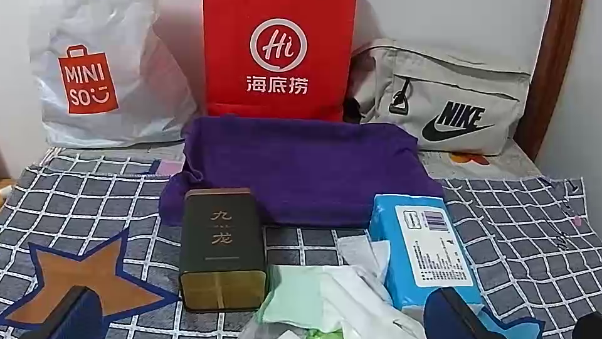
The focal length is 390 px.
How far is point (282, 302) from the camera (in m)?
0.341
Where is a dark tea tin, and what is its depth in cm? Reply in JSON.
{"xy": [224, 250], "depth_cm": 34.6}
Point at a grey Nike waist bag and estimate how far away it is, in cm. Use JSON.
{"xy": [443, 99], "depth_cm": 58.4}
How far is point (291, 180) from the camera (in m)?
0.538
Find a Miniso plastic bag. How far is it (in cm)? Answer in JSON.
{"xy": [98, 46], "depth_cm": 45.9}
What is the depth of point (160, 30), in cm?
64.1
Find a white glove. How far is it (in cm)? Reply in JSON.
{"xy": [374, 319], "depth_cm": 29.1}
